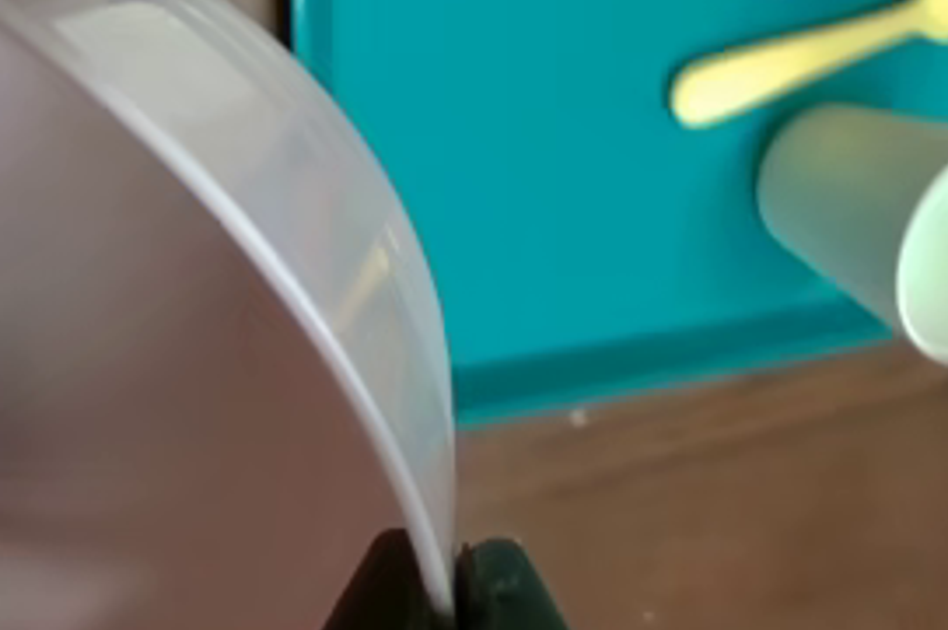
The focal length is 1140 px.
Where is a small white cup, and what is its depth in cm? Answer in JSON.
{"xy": [921, 208], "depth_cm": 34.4}
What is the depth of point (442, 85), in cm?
36.2
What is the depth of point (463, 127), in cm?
36.9
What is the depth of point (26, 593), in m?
0.147
